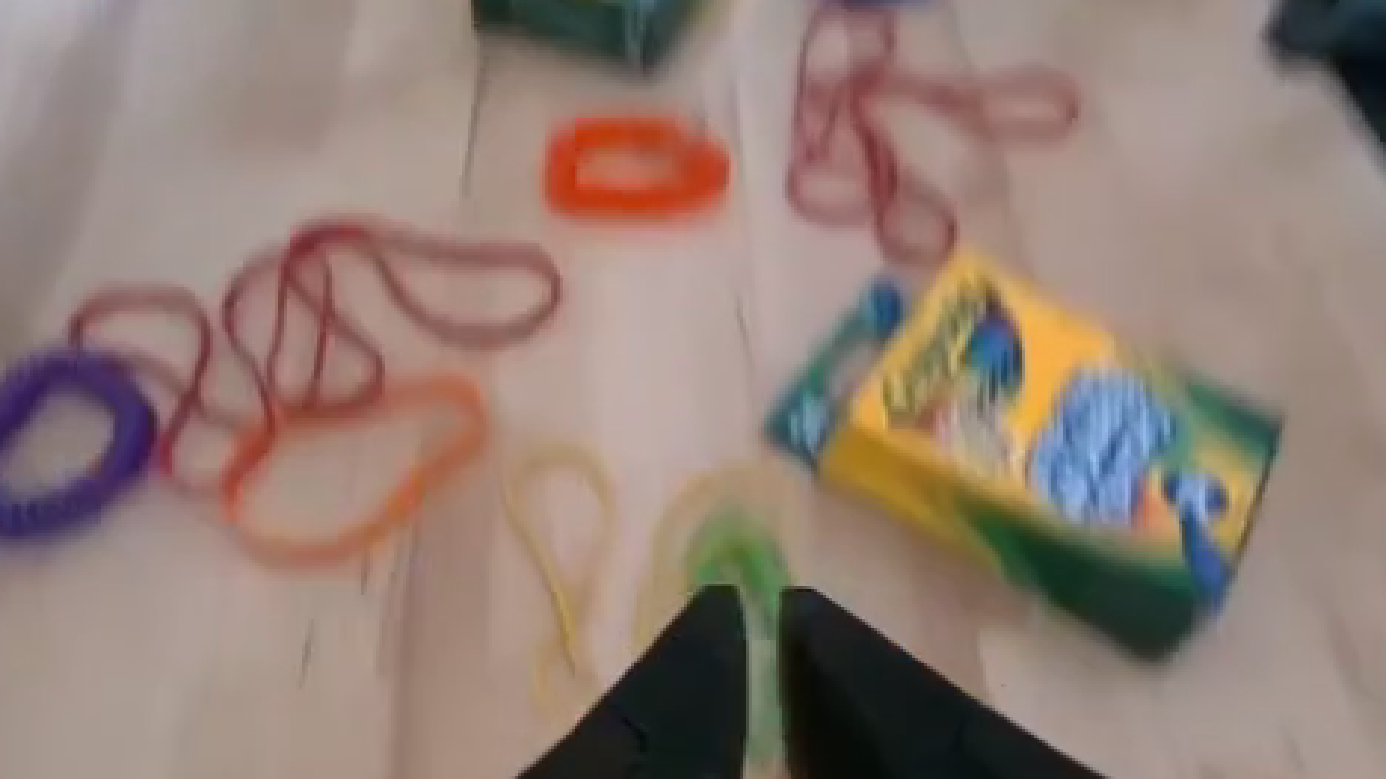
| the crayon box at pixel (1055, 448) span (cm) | 11.9 |
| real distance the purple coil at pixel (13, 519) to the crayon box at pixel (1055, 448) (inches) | 10.0 |
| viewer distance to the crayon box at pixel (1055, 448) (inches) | 9.4 |
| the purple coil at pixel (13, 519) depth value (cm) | 22.9 |
